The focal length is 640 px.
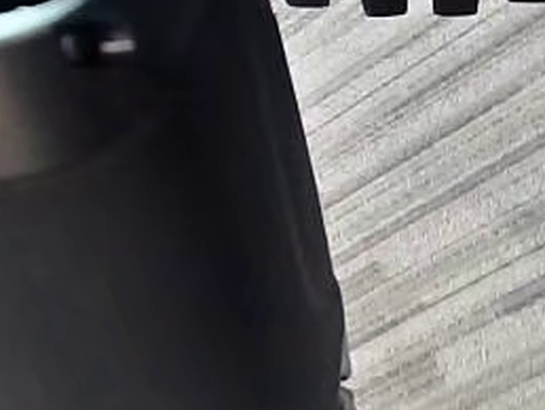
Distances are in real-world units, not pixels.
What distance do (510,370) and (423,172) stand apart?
7.64 inches

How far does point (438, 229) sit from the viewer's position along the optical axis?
23.71 inches

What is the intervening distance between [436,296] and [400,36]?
0.254m

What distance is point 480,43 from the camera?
574 millimetres

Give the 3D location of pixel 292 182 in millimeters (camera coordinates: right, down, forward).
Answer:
(2, -2, 66)

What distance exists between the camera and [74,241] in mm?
52

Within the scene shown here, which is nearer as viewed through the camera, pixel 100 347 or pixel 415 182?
pixel 100 347

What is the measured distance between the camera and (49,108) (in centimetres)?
4.7

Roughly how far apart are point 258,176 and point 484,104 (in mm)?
561

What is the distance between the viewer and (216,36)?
53 millimetres

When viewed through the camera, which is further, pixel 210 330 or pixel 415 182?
pixel 415 182

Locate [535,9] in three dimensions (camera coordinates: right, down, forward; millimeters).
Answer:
(244, -181, 549)

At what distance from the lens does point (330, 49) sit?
643 mm

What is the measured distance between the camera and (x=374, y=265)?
2.073 feet

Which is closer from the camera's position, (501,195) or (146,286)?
(146,286)

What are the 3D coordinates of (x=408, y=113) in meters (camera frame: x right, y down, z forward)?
(0.132, -0.089, 0.610)

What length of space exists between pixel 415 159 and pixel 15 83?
0.584 metres

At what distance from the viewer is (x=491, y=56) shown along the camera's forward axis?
0.570m

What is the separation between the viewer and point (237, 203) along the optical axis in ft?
0.188

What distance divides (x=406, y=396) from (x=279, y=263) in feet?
1.970

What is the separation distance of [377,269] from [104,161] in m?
0.596
